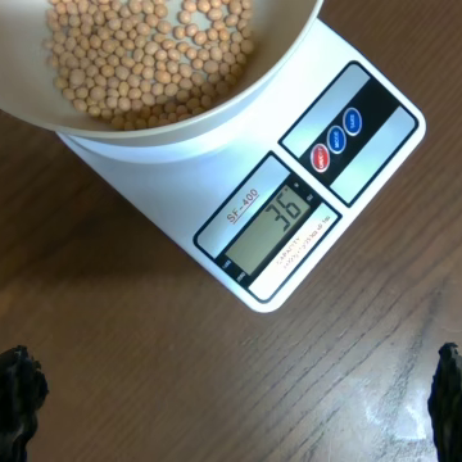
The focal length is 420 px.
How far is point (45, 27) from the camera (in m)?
0.219
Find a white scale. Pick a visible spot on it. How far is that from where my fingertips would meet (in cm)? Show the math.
Where the fingertips would meet: pixel (237, 379), depth ≈ 9.5 cm
White scale: pixel (256, 204), depth ≈ 23.7 cm
Forward = object depth - fingertip depth = 23.7 - 9.5 = 14.2 cm
Right of the fingertips ≈ 0.9 cm
Down from the fingertips ≈ -4.9 cm
Total distance = √(forward² + right² + down²) = √(14.2² + 0.9² + (-4.9)²) = 15.0 cm
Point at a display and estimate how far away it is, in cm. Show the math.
Location: (284, 212)
Edges: (237, 263), (299, 197)
Size in the image = √((299 - 237)² + (263 - 197)²) = 91 px
Real size ≈ 5.2 cm
Distance = focal length · real size / size in the image = 420 · 5.2 / 91 = 24.0 cm
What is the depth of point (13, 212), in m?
0.253
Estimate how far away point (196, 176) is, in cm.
23.6
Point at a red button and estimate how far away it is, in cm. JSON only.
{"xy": [318, 152], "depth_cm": 24.1}
